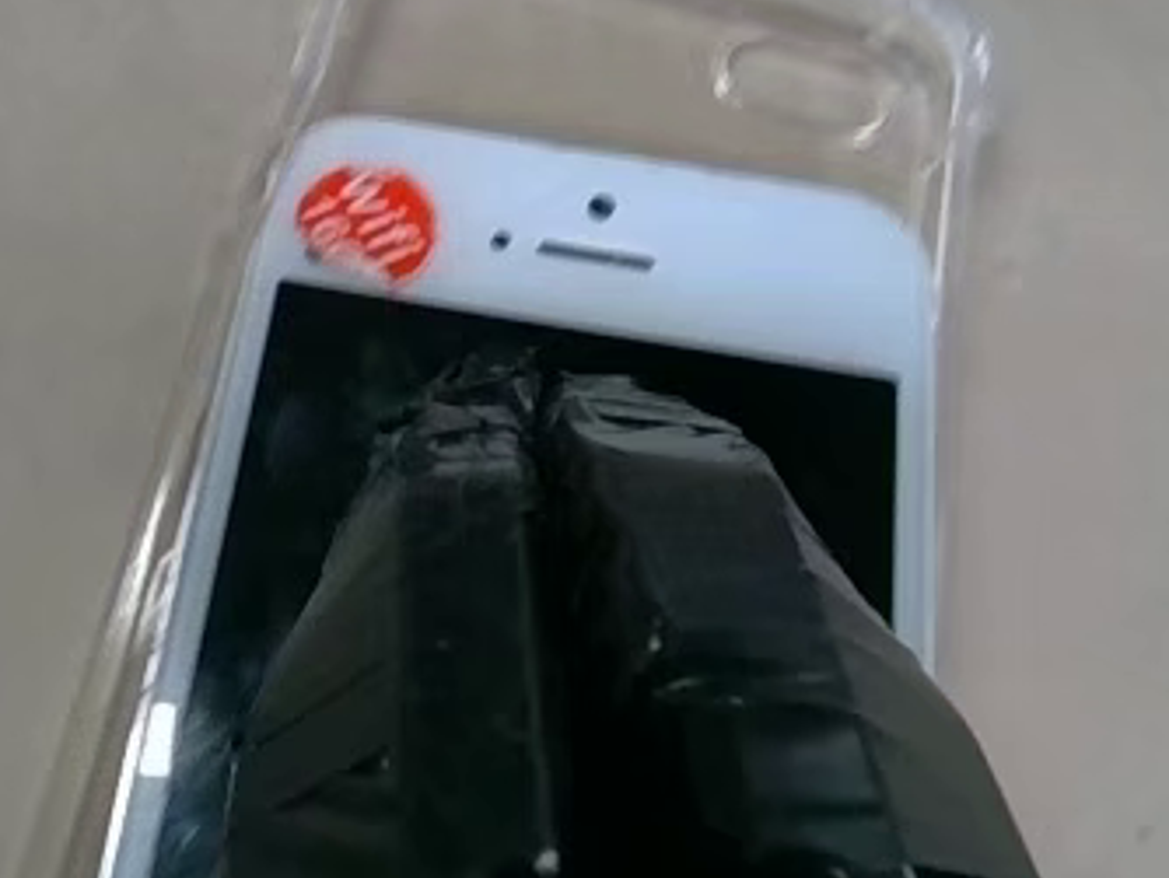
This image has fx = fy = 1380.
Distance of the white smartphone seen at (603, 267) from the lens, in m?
Roughly 0.120 meters.
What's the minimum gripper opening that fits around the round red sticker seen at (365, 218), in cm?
1.2 centimeters wide.
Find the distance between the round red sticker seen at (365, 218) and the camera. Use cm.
It's roughly 12.3 centimeters from the lens.
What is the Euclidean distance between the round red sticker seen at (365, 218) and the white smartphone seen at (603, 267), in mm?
That's roughly 21 millimeters.
